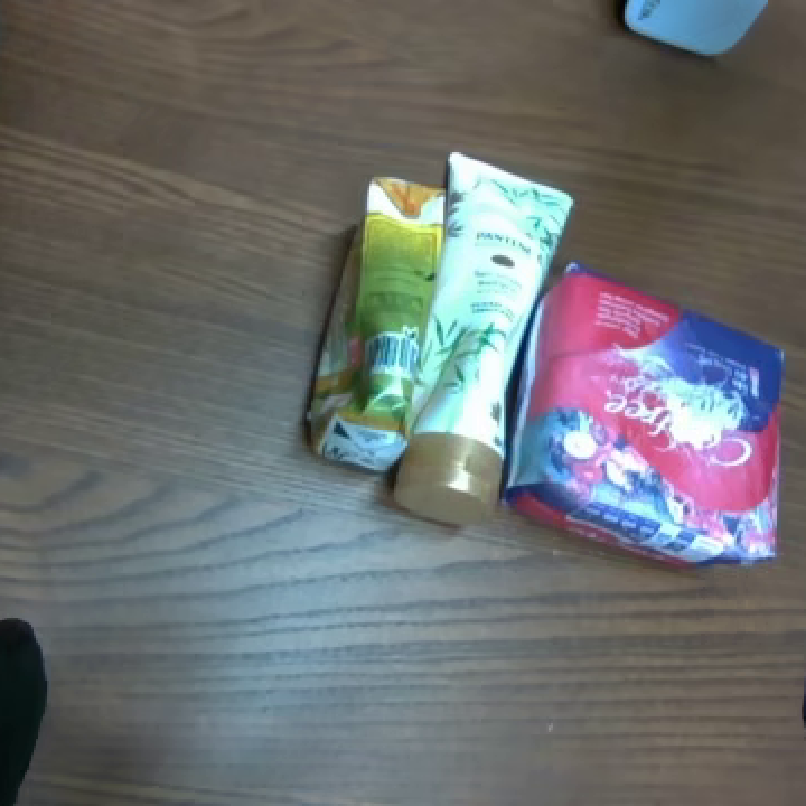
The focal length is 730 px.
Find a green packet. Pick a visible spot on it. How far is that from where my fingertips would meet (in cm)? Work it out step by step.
Where the fingertips would meet: at (405, 661), depth ≈ 9.5 cm
Green packet: at (368, 370), depth ≈ 31.3 cm
Forward = object depth - fingertip depth = 31.3 - 9.5 = 21.8 cm
Right of the fingertips ≈ -1.8 cm
Down from the fingertips ≈ -4.8 cm
Total distance = √(forward² + right² + down²) = √(21.8² + (-1.8)² + (-4.8)²) = 22.4 cm
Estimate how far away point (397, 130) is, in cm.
42.8
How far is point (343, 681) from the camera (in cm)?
32.7
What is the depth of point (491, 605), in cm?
35.6
